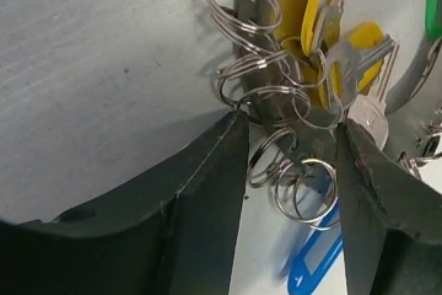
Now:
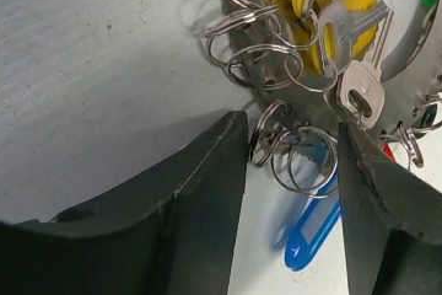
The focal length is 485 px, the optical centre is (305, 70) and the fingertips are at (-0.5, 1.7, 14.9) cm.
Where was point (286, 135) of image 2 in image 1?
[291, 166]
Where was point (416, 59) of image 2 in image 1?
[421, 91]
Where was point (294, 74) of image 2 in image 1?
[301, 112]
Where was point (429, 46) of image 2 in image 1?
[433, 78]
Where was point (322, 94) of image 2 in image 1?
[328, 130]
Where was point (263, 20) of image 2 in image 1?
[273, 63]
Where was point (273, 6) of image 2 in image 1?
[283, 51]
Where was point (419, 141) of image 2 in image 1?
[421, 169]
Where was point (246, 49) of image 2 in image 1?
[255, 90]
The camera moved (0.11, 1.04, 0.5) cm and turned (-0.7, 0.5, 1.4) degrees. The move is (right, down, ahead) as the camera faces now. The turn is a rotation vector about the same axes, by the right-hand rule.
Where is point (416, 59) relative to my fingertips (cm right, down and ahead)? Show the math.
Match in image 1: (421, 91)
Lens distortion: small
Corrected for the turn = (421, 91) rotated by (0.7, -0.5, -1.4) degrees = (417, 82)
Parallax in y = 82 − 59 = 23 px
Pixels from centre = 82 − 70 = 12 px
Depth = (focal length × move down − pixels from centre × move ahead) / parallax = (485 × 1.04 − 12 × 0.5) / 23 = (504.4 − 6) / 23 = 498.4 / 23 = 21.7 cm
Right of the camera = (x − centre x) × depth / focal length = (416 − 305) × 21.7 / 485 = 5.0 cm
Down from the camera = (y − centre y) × depth / focal length = (59 − 70) × 21.7 / 485 = -0.5 cm
From the fingertips = (right, down, depth) − fingertips = (5.0, -0.5, 21.7) − (-0.5, 1.7, 14.9) = (5.5, -2.2, 6.8) cm
Between the fingers? no
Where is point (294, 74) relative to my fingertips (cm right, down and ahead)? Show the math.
Match in image 1: (301, 112)
Lens distortion: small
Corrected for the turn = (301, 112) rotated by (0.7, -0.5, -1.4) degrees = (298, 106)
Parallax in y = 106 − 74 = 32 px
Pixels from centre = 106 − 70 = 36 px
Depth = (focal length × move down − pixels from centre × move ahead) / parallax = (485 × 1.04 − 36 × 0.5) / 32 = (504.4 − 18) / 32 = 486.4 / 32 = 15.2 cm
Right of the camera = (x − centre x) × depth / focal length = (294 − 305) × 15.2 / 485 = -0.3 cm
Down from the camera = (y − centre y) × depth / focal length = (74 − 70) × 15.2 / 485 = 0.1 cm
From the fingertips = (right, down, depth) − fingertips = (-0.3, 0.1, 15.2) − (-0.5, 1.7, 14.9) = (0.2, -1.6, 0.3) cm
Between the fingers? maybe
